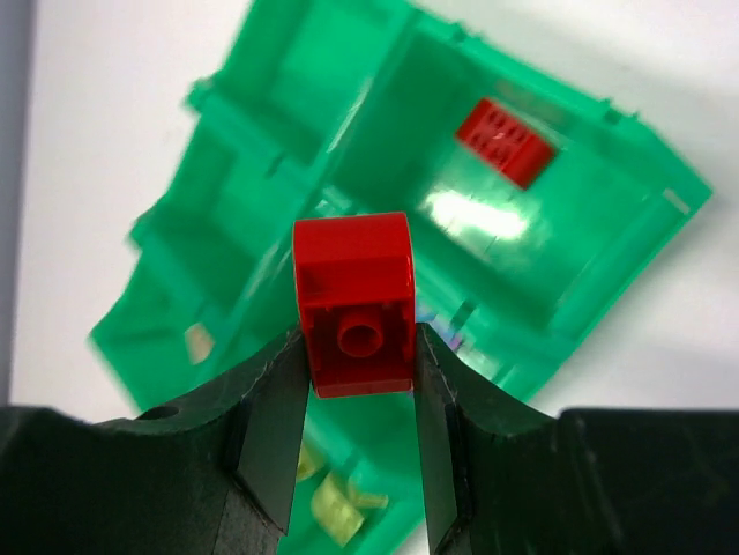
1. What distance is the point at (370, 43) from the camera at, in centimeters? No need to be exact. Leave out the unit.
34
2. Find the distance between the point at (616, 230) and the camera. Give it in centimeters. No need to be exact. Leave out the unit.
27
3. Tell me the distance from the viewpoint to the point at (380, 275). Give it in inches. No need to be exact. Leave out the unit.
5
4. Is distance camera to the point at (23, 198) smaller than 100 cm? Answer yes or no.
Yes
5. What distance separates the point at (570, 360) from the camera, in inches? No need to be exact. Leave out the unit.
12
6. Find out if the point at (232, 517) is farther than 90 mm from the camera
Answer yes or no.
No
